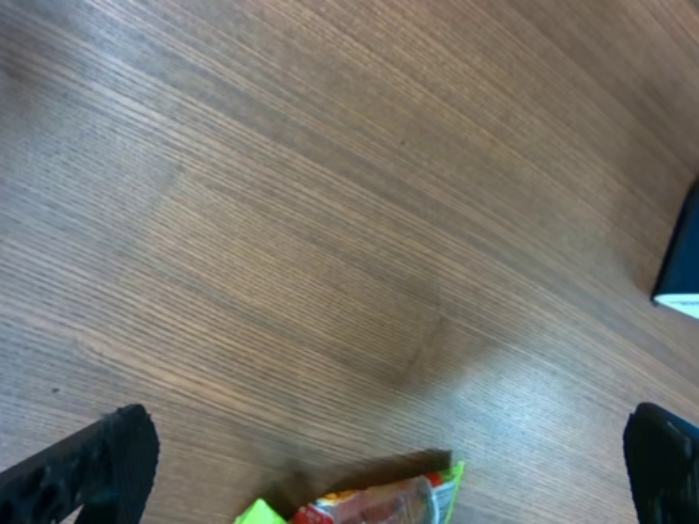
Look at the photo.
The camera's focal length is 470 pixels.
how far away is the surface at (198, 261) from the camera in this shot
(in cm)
24.2
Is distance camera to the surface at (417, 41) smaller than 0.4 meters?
yes
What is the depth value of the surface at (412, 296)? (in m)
0.277
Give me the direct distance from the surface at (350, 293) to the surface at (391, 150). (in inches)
3.3
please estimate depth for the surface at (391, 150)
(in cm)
26.4
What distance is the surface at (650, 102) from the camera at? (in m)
0.313
